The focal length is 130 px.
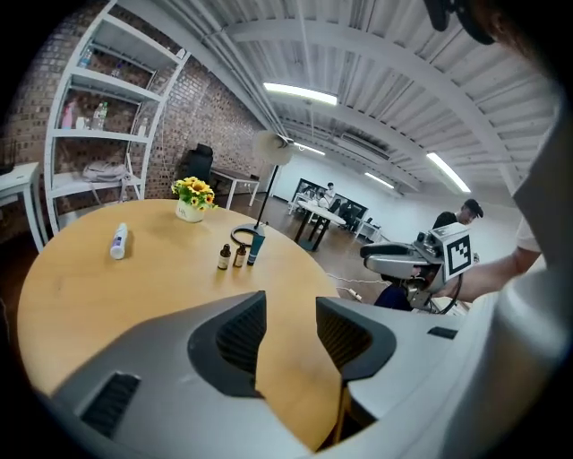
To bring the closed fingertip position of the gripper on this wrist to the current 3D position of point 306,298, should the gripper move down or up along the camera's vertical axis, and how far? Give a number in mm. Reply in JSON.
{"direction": "down", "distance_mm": 178}

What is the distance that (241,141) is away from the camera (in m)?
3.10

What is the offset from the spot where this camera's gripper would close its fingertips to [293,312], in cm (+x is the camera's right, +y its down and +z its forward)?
(0.2, 18.1, 21.7)

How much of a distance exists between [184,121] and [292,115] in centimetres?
313.2

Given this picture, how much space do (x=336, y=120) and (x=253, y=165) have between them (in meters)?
2.87

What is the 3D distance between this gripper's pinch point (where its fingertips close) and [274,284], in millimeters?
323

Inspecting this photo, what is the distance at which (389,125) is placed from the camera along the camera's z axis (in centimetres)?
206.0

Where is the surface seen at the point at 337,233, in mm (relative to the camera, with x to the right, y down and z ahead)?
(1785, 307, 4816)

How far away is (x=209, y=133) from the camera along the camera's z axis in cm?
208.9

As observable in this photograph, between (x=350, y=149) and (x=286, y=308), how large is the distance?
446.0 centimetres

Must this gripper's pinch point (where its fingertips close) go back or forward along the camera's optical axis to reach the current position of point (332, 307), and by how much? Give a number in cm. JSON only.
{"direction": "back", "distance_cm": 2.3}

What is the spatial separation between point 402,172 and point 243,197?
535.5 centimetres

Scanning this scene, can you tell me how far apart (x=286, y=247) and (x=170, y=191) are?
2481 mm

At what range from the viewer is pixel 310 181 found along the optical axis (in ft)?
17.81

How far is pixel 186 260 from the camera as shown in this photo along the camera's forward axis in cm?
33.0

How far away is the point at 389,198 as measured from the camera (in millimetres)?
4858

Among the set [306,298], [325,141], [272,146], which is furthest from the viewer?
[325,141]

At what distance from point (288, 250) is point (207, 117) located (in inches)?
110.26

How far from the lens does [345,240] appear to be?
14.029 feet

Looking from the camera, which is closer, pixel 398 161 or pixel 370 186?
pixel 398 161

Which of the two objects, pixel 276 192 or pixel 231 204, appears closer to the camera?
pixel 231 204

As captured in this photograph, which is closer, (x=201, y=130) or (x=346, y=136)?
(x=201, y=130)

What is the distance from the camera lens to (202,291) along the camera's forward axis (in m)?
0.27

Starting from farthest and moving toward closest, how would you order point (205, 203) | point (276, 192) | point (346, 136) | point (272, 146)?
point (276, 192)
point (346, 136)
point (205, 203)
point (272, 146)

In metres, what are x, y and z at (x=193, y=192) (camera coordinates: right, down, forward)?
(-0.362, -0.125, 0.443)

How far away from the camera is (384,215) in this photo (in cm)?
504.0

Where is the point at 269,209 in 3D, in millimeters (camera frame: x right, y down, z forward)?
(-606, -494, 4153)
